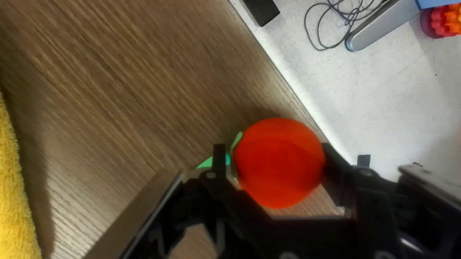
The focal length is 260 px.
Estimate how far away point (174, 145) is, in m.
0.172
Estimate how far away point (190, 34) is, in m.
0.153
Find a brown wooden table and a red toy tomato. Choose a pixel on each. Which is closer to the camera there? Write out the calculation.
Brown wooden table: at (143, 89), depth ~ 16.0 cm
Red toy tomato: at (278, 163), depth ~ 13.7 cm
Compare the depths: 13.7 < 16.0
Answer: red toy tomato
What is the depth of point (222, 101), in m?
0.167
